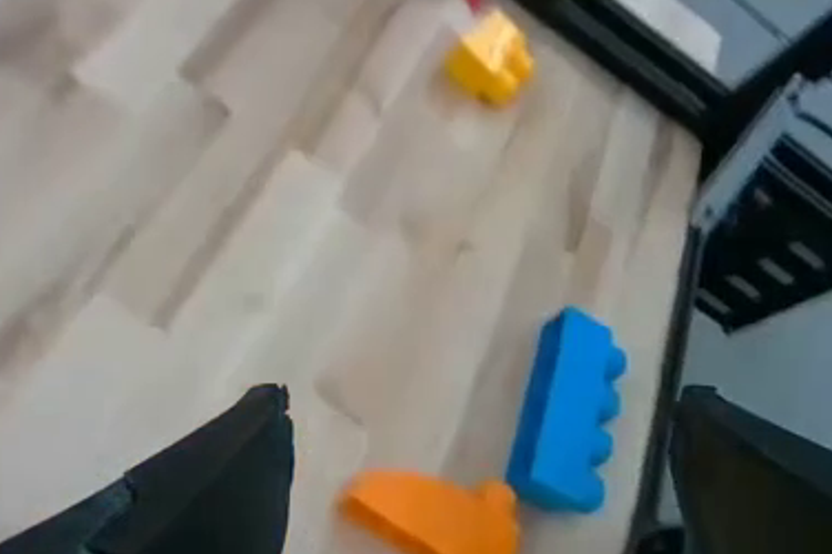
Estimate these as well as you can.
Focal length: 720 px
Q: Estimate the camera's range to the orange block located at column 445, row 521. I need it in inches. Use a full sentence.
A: The distance from the camera to the orange block located at column 445, row 521 is 15.1 inches.
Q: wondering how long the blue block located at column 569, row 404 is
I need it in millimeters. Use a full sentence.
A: The physical length of the blue block located at column 569, row 404 comes to roughly 131 millimeters.
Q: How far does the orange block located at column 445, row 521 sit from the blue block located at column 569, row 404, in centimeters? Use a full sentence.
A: The orange block located at column 445, row 521 lies at a distance from the blue block located at column 569, row 404 of about 12.1 centimeters.
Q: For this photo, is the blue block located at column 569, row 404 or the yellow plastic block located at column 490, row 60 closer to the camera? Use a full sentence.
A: Of the yellow plastic block located at column 490, row 60 and the blue block located at column 569, row 404, the one nearer the lens is the blue block.
